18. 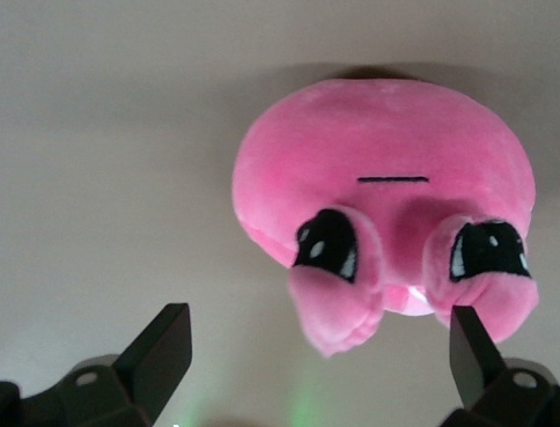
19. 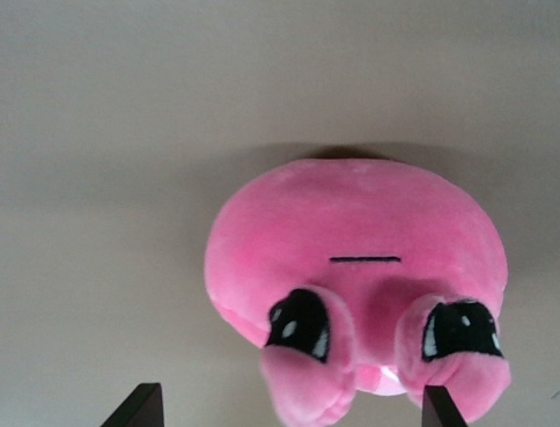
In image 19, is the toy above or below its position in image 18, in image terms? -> below
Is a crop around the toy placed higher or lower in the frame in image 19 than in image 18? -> lower
